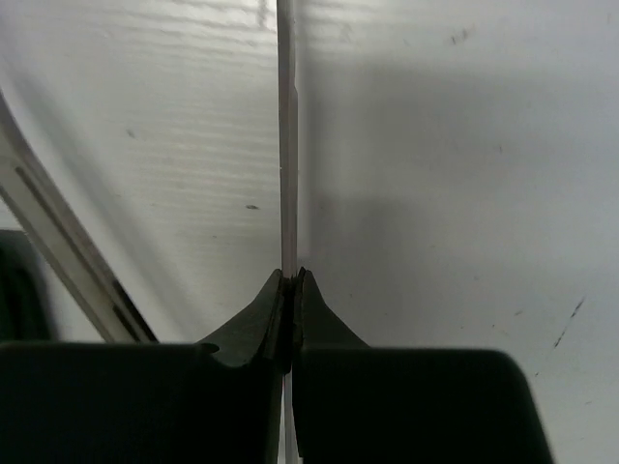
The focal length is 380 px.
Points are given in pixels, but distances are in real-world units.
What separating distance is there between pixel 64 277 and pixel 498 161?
18.0 cm

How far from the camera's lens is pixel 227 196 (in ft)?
0.480

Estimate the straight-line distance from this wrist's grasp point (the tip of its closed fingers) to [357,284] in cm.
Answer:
2.8

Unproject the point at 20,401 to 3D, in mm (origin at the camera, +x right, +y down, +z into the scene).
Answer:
(-24, 14, 31)

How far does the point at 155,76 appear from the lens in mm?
130

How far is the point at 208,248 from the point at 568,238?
143mm

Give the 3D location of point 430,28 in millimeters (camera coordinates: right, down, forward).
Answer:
(39, -67, 119)

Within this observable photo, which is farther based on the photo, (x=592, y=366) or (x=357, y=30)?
(x=592, y=366)

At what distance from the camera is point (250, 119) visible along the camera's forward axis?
0.134 meters

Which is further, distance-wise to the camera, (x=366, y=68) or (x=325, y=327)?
(x=366, y=68)

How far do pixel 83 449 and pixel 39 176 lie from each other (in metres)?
0.151

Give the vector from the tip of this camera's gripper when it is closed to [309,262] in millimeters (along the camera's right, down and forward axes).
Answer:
(6, -6, 6)

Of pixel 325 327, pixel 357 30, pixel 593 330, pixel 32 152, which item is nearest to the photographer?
pixel 325 327

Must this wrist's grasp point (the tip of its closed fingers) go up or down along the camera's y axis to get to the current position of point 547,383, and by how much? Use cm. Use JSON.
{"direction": "down", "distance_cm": 5.2}

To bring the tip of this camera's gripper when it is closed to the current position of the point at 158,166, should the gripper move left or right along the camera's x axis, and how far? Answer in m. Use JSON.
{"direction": "left", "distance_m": 0.051}

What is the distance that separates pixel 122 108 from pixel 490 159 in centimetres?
13.3

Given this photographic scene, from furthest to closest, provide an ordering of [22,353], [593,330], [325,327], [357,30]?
[593,330], [357,30], [325,327], [22,353]

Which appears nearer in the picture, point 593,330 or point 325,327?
point 325,327

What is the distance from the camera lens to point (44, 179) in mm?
146

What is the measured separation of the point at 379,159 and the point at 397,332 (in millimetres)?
78

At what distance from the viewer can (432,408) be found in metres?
0.031

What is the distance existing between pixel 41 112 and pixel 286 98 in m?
0.090

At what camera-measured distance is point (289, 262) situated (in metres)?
0.154

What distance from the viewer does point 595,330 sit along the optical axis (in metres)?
0.163

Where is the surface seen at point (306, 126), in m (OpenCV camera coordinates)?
(-0.001, -0.040, 0.134)

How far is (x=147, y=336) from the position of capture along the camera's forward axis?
6.87 inches

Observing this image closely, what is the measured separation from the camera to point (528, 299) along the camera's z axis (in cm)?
15.8
